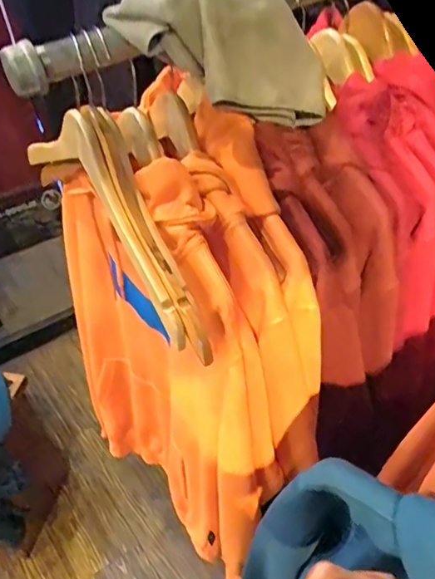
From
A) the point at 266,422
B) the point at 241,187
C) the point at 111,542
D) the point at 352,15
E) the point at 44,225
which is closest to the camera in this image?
the point at 241,187

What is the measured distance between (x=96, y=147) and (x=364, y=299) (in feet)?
1.200

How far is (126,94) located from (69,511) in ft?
4.134

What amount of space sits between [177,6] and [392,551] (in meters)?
0.517

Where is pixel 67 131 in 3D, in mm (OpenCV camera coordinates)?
(-162, -168, 614)

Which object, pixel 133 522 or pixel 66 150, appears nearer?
pixel 66 150

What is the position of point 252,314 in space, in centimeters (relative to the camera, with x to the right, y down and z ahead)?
(4.0, 3.0, 59.7)

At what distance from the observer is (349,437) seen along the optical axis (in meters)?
0.813

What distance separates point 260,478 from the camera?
2.316ft

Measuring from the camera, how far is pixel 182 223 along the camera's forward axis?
0.586 metres

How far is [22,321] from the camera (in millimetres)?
2563

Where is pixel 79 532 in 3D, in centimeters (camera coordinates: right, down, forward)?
(-40.0, 70.3, 144.5)

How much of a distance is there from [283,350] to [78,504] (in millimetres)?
1146

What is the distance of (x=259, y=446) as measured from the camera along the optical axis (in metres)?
0.671

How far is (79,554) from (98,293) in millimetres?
939

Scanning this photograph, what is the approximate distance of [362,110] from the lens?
0.652m

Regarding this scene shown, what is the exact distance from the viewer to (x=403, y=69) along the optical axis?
727mm

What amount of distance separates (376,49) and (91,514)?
1350mm

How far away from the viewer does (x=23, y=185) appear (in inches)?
82.66

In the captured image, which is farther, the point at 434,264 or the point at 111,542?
the point at 111,542

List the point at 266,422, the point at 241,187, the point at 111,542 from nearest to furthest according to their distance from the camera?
the point at 241,187 → the point at 266,422 → the point at 111,542

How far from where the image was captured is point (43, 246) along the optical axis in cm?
251.2

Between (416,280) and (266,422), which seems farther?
(416,280)
